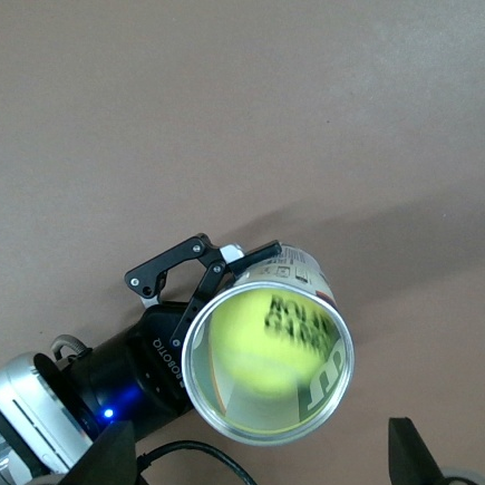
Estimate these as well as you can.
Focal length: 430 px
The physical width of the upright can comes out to 0.076 m.
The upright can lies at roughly 0.214 m from the camera.
